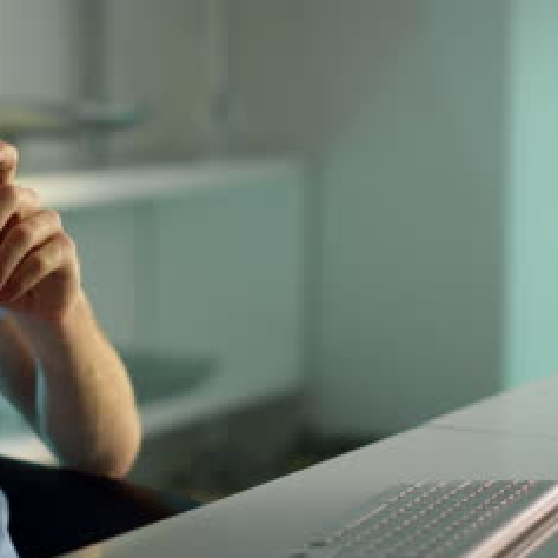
**Question:** The chair @ (74, 507) or the white keyboard @ (432, 528), farther from camera?
**Answer:** The chair.

**Question:** distance from camera to point (60, 253)? Give it in m.
**Answer:** Roughly 1.8 m.

**Question:** Let me know whether point (52, 344) is farther from the camera than 0.9 m. (Y/N)
**Answer:** Y.

**Question:** depth of point (45, 246)
Give it in m.
**Answer:** Roughly 1.8 m.

**Question:** Tell me how far into the scene point (76, 455) sits, measured from the camera. Give it in m.
**Answer:** Roughly 2.1 m.

